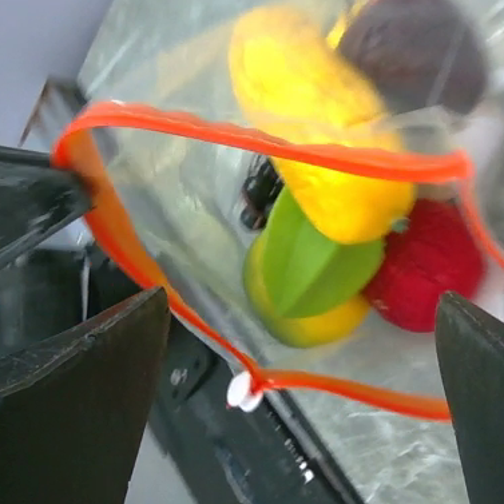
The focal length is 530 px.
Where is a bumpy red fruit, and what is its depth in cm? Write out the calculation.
Pixel: (432, 260)
Opposite edges: (386, 318), (465, 225)
Span in pixels = sqrt((465 - 386)**2 + (318 - 225)**2) = 122 px
Physical span ~ 5.9 cm
Distance = focal length * physical span / span in pixels = 530 * 5.9 / 122 = 25.6 cm
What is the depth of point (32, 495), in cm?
8.1
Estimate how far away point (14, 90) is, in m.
0.581
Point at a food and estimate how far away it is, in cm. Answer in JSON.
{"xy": [298, 92], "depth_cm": 19.9}
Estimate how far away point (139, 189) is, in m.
0.498
